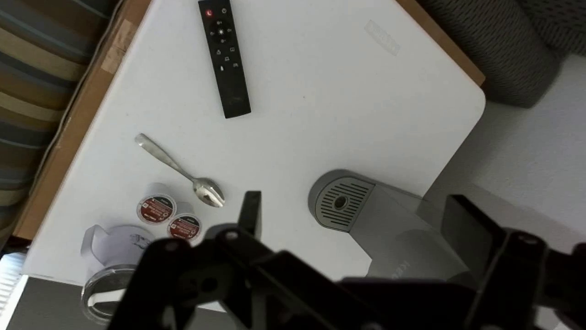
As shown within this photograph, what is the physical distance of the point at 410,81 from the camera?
1.893 feet

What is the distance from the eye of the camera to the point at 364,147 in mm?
597

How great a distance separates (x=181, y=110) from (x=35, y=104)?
0.179 meters

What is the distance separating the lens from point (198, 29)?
0.420 metres

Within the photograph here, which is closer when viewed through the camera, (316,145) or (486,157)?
(316,145)

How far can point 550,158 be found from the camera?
77.3cm

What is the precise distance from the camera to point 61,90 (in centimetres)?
43.9

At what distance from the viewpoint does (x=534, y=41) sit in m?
0.743

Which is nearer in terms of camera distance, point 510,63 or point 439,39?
point 439,39

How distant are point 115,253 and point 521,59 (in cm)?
87.4

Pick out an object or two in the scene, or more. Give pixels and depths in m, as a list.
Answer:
- spoon (206, 189): 0.491 m
- remote (228, 83): 0.447 m

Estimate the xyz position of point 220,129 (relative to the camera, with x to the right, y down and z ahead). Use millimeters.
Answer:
(-103, -54, 481)

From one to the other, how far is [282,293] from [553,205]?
868 mm

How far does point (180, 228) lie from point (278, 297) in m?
0.410

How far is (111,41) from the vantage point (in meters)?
0.412

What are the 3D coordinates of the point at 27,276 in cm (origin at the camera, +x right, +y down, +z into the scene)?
(-36.5, 15.1, 46.3)

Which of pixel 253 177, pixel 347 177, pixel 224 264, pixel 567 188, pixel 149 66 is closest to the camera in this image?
pixel 224 264

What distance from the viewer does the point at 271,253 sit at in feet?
0.327
